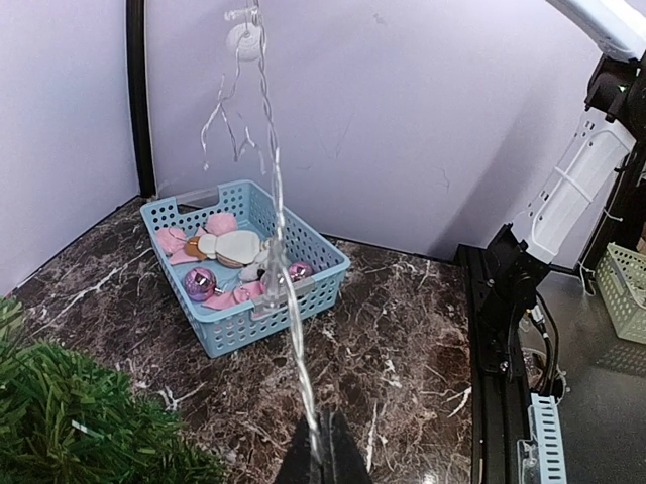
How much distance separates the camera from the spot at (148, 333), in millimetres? 412
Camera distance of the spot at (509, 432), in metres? 0.318
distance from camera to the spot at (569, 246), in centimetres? 58.0
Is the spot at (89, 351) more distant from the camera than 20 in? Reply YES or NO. NO
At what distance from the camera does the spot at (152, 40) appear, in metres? 0.595
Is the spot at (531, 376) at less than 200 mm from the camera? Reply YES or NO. NO
